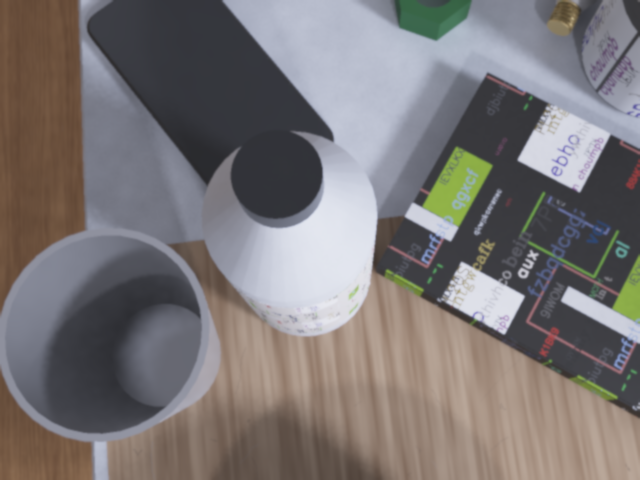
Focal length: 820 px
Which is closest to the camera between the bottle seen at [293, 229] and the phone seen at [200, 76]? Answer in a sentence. Out of the bottle seen at [293, 229] and the phone seen at [200, 76], closest to the camera is the bottle.
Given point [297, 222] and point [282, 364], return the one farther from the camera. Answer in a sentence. Out of point [297, 222] and point [282, 364], the one further from the camera is point [282, 364].
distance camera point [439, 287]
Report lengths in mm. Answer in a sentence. From the viewpoint of this photo, point [439, 287] is 410 millimetres away.
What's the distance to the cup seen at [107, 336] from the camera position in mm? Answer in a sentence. Relative to the camera, the cup seen at [107, 336] sits at a depth of 415 millimetres.
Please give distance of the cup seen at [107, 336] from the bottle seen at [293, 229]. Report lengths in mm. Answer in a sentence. Taking depth into account, the cup seen at [107, 336] and the bottle seen at [293, 229] are 173 millimetres apart.
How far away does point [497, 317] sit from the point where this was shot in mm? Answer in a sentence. The estimated depth of point [497, 317] from the camera is 406 millimetres.
